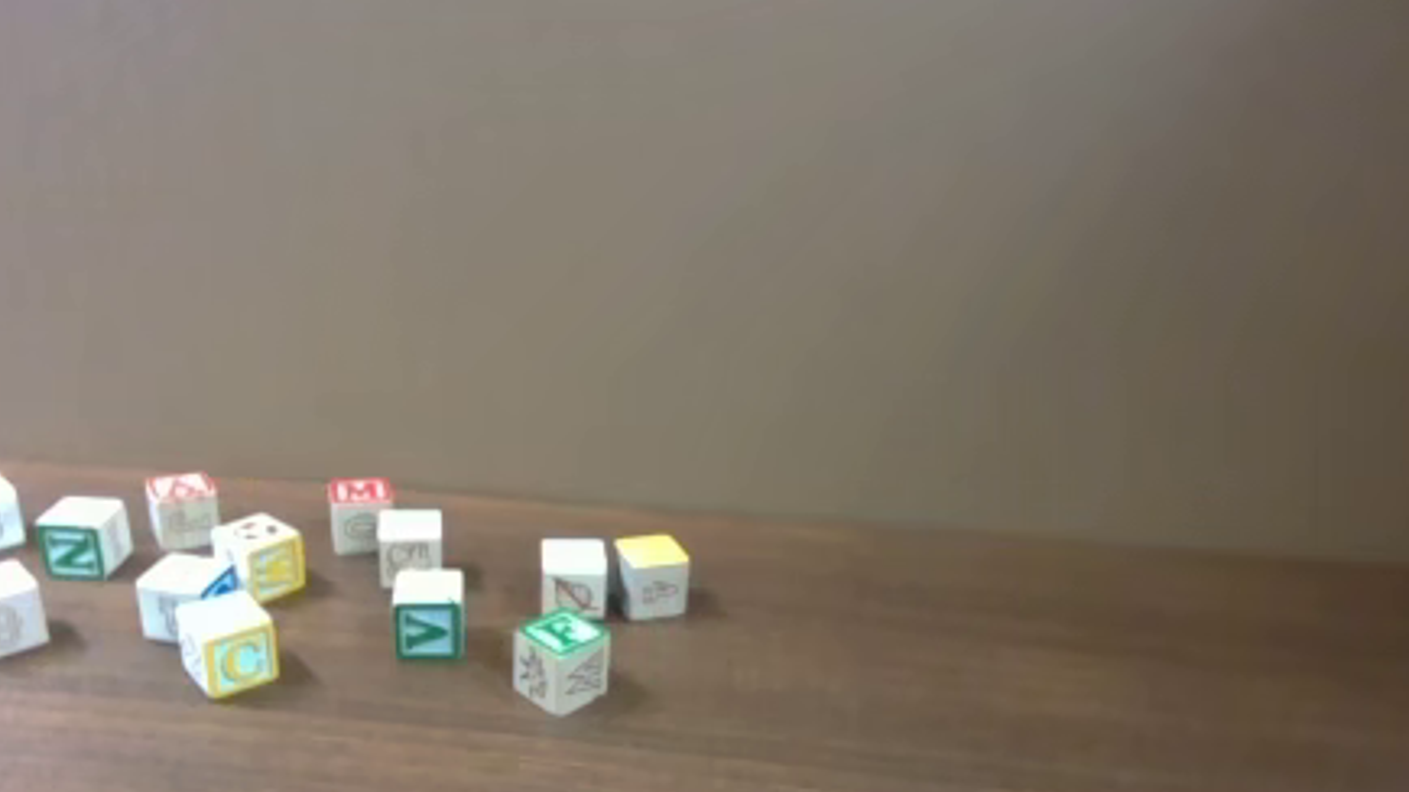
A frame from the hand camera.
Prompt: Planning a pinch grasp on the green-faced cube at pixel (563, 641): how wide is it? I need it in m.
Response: ~0.040 m

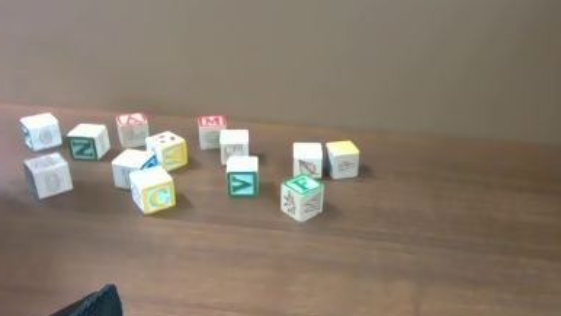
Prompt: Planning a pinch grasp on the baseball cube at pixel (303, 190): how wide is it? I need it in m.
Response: ~0.040 m

